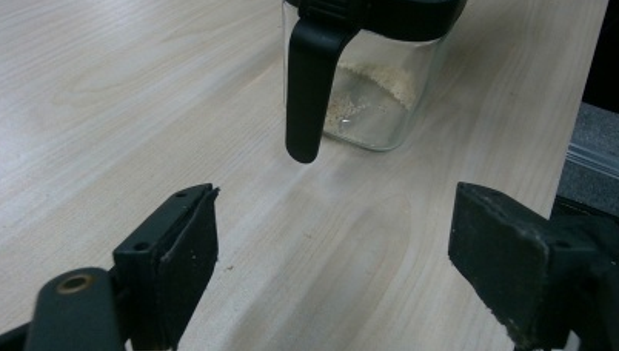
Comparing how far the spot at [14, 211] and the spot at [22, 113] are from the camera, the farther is the spot at [22, 113].
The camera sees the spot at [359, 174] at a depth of 17.1 cm.
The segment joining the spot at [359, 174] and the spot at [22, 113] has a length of 19.1 cm.
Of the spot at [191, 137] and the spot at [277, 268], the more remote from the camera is the spot at [191, 137].
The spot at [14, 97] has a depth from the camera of 19.4 cm.
